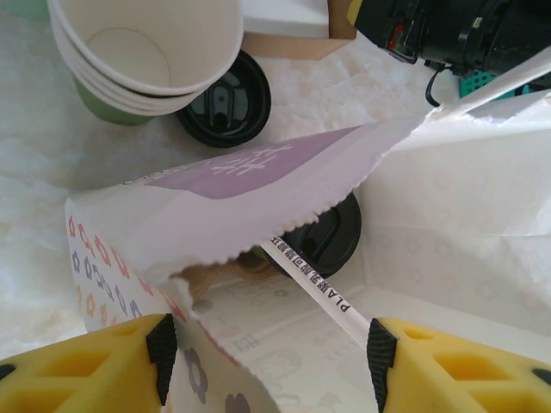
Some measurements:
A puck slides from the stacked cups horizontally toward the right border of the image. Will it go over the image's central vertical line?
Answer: Yes
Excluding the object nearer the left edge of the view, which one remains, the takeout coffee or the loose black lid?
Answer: The takeout coffee
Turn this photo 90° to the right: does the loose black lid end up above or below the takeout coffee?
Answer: Above
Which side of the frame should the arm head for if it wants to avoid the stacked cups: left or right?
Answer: Right
